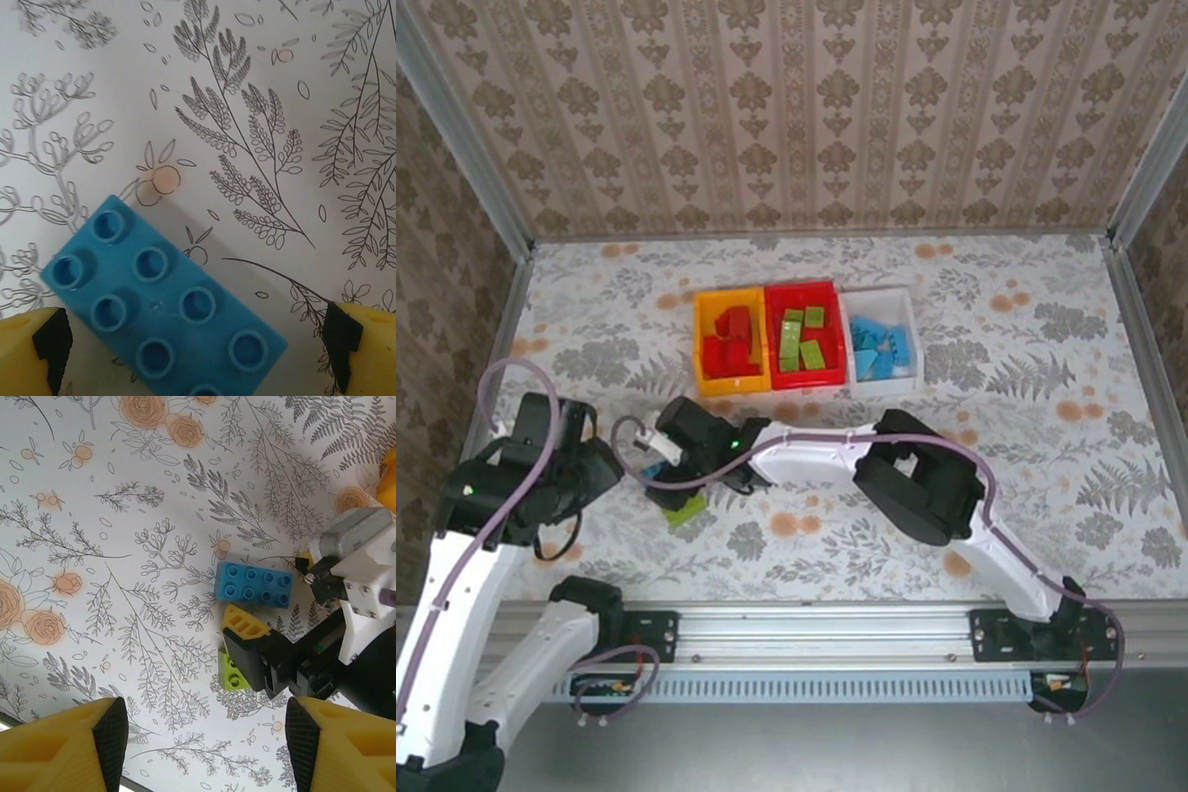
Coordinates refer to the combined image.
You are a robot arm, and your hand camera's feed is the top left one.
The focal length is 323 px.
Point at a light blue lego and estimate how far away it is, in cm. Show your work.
Location: (162, 317)
Endpoints: (122, 361), (201, 268)
Size in the image = sqrt((201 - 122)**2 + (361 - 268)**2) = 122 px
True size ~ 3.1 cm
Distance from the camera = focal length * true size / size in the image = 323 * 3.1 / 122 = 8.2 cm
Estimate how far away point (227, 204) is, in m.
0.111
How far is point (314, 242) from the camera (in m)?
0.105
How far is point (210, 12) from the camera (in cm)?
13.3
